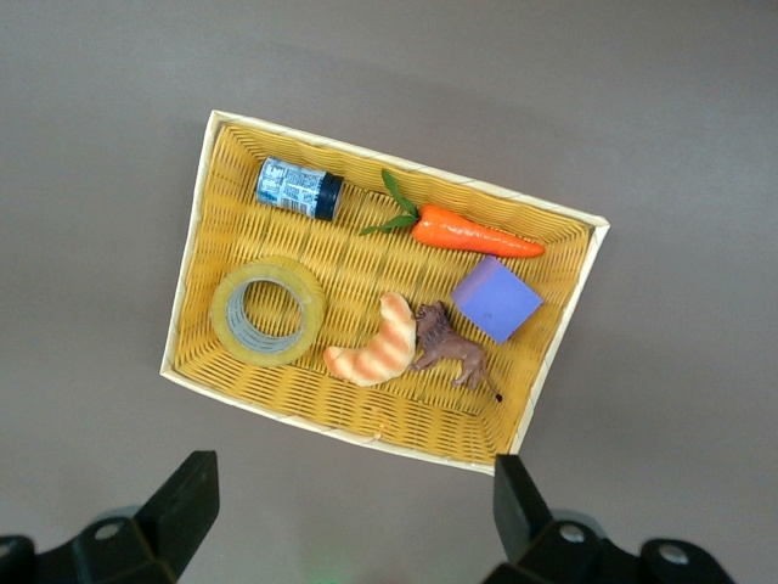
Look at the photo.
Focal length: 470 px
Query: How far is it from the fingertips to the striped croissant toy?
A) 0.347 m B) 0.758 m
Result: A
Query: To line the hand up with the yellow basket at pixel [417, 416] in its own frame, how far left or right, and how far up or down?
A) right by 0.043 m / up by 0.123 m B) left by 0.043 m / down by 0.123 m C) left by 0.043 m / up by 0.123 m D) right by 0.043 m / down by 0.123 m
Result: D
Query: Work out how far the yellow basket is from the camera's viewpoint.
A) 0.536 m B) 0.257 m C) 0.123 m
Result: A
